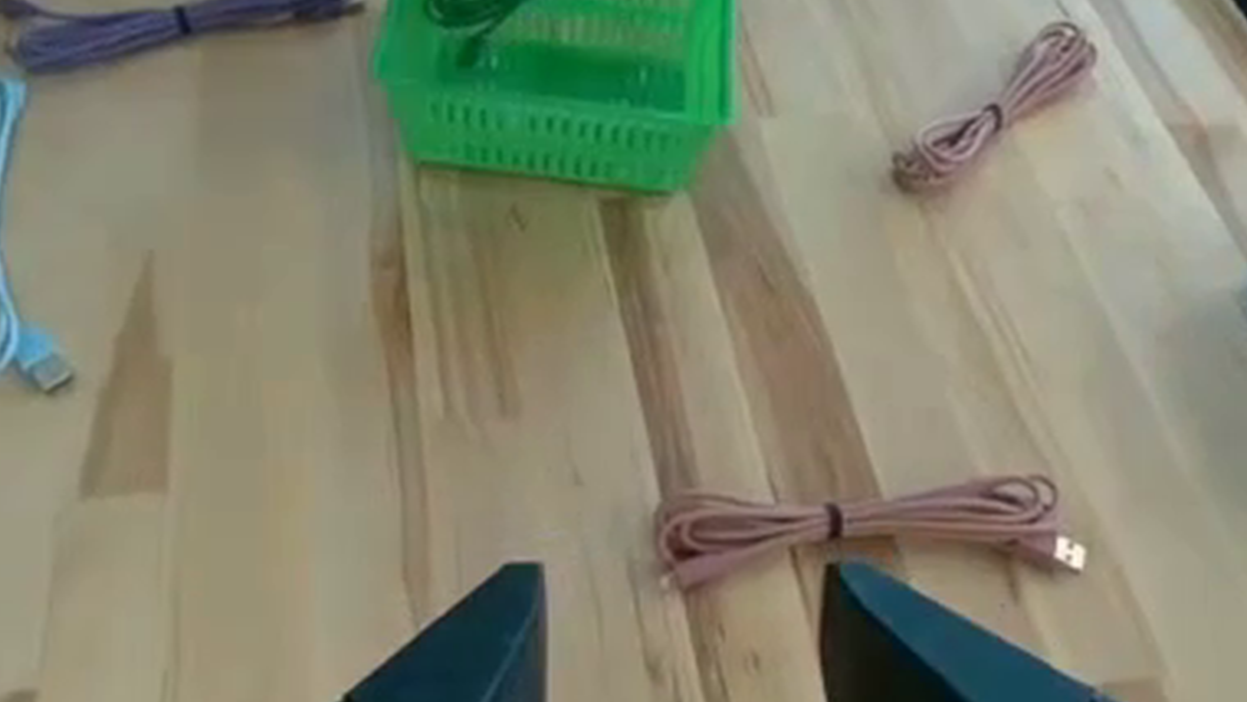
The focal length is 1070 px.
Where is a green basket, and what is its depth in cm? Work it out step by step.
Location: (536, 123)
Edges: (382, 34), (733, 79)
Apparent span = √((733 - 382)² + (79 - 34)²) = 354 px
Real span ≈ 15.9 cm
Depth = focal length · real span / apparent span = 1070 · 15.9 / 354 = 48.1 cm
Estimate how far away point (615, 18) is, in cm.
51.9
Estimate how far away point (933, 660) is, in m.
0.080
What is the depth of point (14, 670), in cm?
35.0
